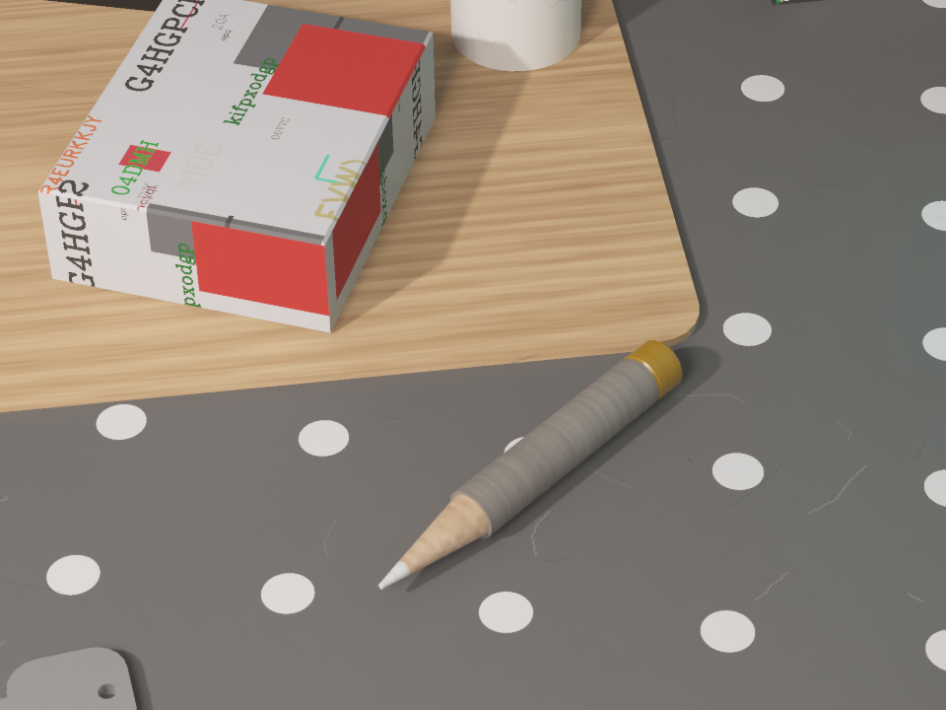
Give me the depth of the box at pixel x=241, y=160. A rough figure will do. Say it as you would aloud.
Twenty-four inches
Say the depth of the marker at pixel x=545, y=456. A rough figure will do. Say it as you would aloud.
Twenty-two inches
What is the distance between the box at pixel x=241, y=160 and the marker at pixel x=545, y=456, measured point to point? A rough figure will do. Say it as you would aloud.
Four inches
Checking: how far is the spot at pixel x=19, y=292 from my camera right now? A rough figure will do. Say it as you would aloud.
Twenty-four inches
The spot at pixel x=471, y=691 vs the spot at pixel x=790, y=159: is the first one nearer the camera?
Yes
Which is at a greater distance from the camera, the spot at pixel x=422, y=140 or the spot at pixel x=876, y=527?
The spot at pixel x=422, y=140
depth of the spot at pixel x=343, y=173
A rough figure will do. Say it as you would aloud.
Twenty-four inches
